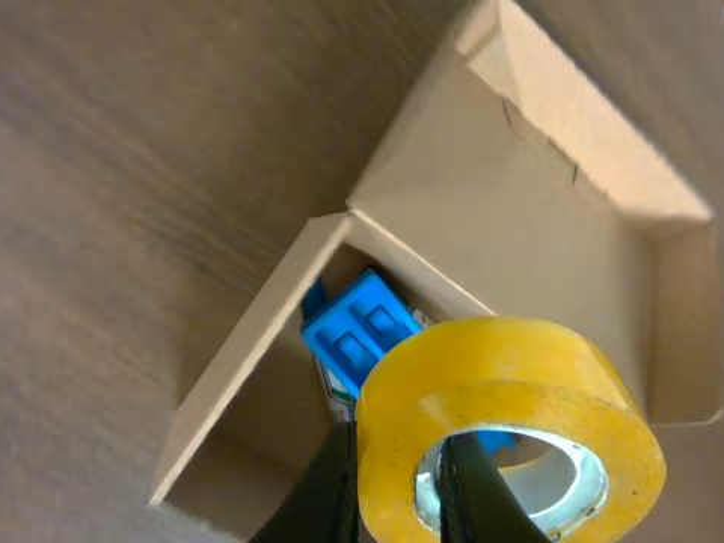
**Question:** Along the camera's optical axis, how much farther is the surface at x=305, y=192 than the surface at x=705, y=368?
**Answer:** about 5.8 centimeters

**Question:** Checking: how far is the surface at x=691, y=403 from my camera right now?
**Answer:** about 23.0 centimeters

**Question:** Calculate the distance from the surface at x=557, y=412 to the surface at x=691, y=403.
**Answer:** about 20.6 centimeters

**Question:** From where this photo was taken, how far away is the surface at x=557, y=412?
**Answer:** about 7.8 centimeters

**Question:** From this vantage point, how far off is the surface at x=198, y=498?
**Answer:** about 20.7 centimeters

